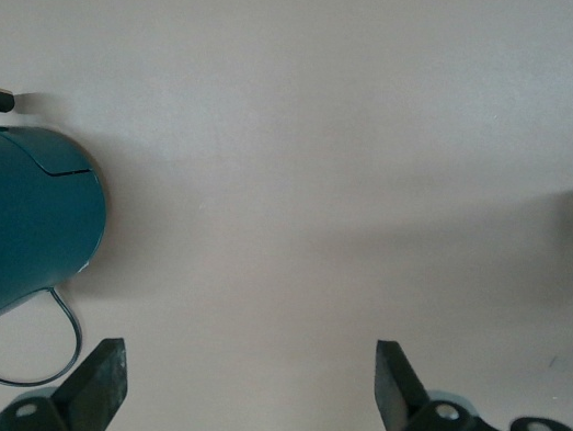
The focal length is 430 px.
Operator: The teal container at (11,224) or pixel (249,4), farther from camera?
Robot: pixel (249,4)
Operator: How far into the scene is pixel (41,411), counting from the camera (cm)?
Robot: 10.5
Operator: How far into the scene is pixel (70,212), counting from the camera (cm)?
Robot: 50.5
Operator: How far does pixel (68,84) lie from the point of view of this shot (cm)?
Robot: 58.2
Operator: What's the as-the-crow-flies distance from the teal container at (11,224) to pixel (41,411) (cm)?
Robot: 36.2
